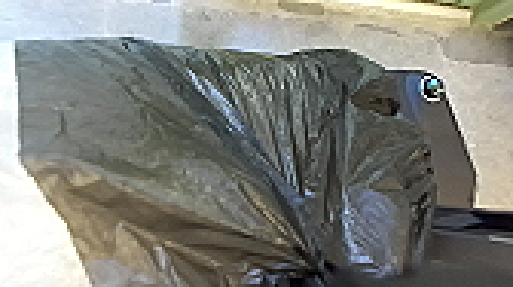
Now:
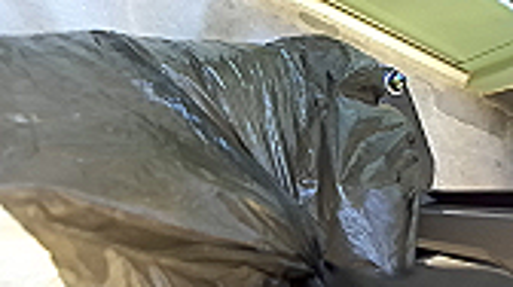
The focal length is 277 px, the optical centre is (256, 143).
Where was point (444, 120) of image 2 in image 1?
[456, 67]
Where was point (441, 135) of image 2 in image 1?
[456, 84]
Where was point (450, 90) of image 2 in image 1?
[455, 32]
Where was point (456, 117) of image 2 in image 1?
[468, 60]
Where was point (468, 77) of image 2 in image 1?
[472, 13]
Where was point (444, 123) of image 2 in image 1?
[457, 70]
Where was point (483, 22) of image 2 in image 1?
out of view
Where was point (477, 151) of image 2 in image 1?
[499, 89]
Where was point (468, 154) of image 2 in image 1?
[491, 94]
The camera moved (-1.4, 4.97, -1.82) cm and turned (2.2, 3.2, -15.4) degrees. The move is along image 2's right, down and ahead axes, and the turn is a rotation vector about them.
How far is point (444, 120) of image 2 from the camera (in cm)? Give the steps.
Same point in image 1: (456, 67)
Lens distortion: small
Corrected for the turn = (456, 67) rotated by (-2.2, -3.2, 15.4) degrees = (443, 132)
Disparity in y = 132 − 120 = 12 px
Pixels from centre = 132 − 143 = -11 px
Depth = (focal length × move down − pixels from centre × move ahead) / disparity = (277 × 4.97 − (-11) × (-1.82)) / 12 = (1376.69 − 20.02) / 12 = 1356.67 / 12 = 113.1 cm
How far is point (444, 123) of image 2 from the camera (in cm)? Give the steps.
Same point in image 1: (457, 70)
Lens distortion: small
Corrected for the turn = (457, 70) rotated by (-2.2, -3.2, 15.4) degrees = (443, 135)
Disparity in y = 135 − 123 = 12 px
Pixels from centre = 135 − 143 = -8 px
Depth = (focal length × move down − pixels from centre × move ahead) / disparity = (277 × 4.97 − (-8) × (-1.82)) / 12 = (1376.69 − 14.56) / 12 = 1362.13 / 12 = 113.5 cm
